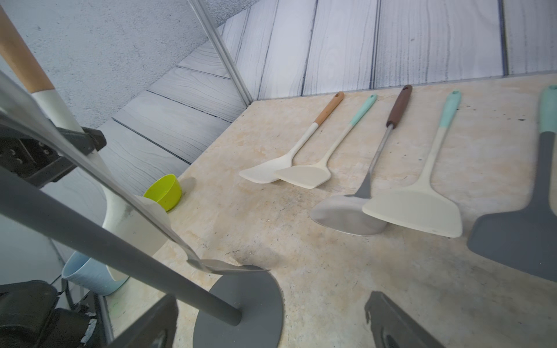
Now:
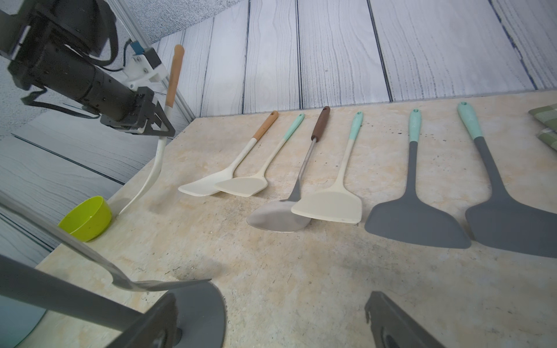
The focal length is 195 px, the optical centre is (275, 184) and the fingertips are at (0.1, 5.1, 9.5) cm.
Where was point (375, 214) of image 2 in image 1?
[480, 228]
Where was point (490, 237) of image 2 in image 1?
out of view
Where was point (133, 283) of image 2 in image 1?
[202, 264]
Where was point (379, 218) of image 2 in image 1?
[488, 235]
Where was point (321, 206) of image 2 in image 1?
[403, 209]
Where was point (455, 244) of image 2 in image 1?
out of view
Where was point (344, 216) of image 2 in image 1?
[437, 226]
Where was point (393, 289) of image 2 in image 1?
[503, 330]
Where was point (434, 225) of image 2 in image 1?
out of view
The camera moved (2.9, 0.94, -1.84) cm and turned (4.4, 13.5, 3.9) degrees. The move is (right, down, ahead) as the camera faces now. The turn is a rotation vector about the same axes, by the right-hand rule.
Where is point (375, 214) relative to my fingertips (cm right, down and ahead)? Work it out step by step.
In image 1: (480, 228)
Lens distortion: small
Corrected for the turn = (480, 228) rotated by (-4.4, -13.5, -3.9) degrees = (406, 224)
Shift in x = 406 - 375 = 31 px
Pixels from centre = 406 - 275 = 131 px
Depth = (focal length * move right - pixels from centre * move ahead) / shift = (195 * 2.9 - 131 * (-1.84)) / 31 = (565.5 - (-241.04)) / 31 = 806.54 / 31 = 26.0 cm
Right of the camera: about 13.4 cm
Down from the camera: about 3.6 cm
From the fingertips = (right, down, depth) - fingertips = (13.4, 3.6, 26.0) - (0.1, 5.1, 9.5) = (13.3, -1.5, 16.5) cm
Between the fingers? no
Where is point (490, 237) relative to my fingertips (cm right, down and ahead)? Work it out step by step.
In image 1: out of view, so can't triangulate
Depth by eye: about 19.1 cm
Right of the camera: about 21.2 cm
Down from the camera: about 4.8 cm
From the fingertips = (right, down, depth) - fingertips = (21.2, 4.8, 19.1) - (0.1, 5.1, 9.5) = (21.1, -0.3, 9.6) cm
Between the fingers? no
